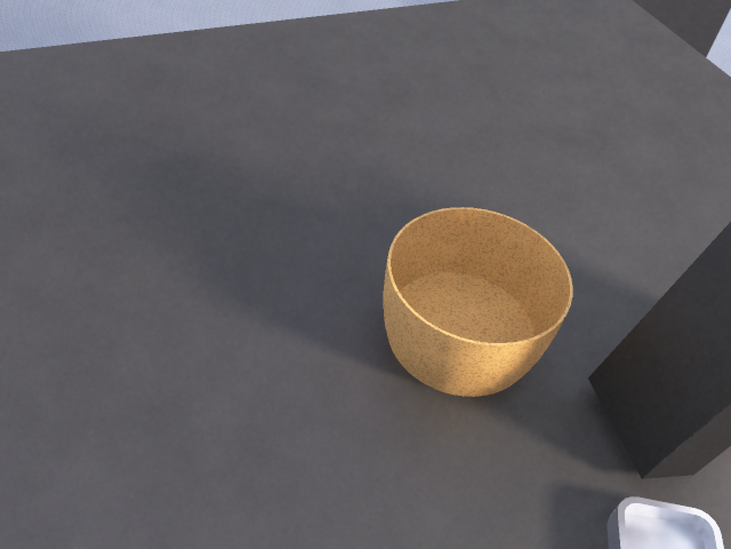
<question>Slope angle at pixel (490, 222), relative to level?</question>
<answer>89°</answer>
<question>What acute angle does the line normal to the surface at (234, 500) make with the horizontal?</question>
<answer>90°</answer>
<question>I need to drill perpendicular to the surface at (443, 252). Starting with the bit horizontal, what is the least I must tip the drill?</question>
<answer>8°</answer>
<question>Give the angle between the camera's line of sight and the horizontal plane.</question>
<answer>47°</answer>
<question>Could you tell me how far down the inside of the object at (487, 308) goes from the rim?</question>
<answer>6.5 cm</answer>
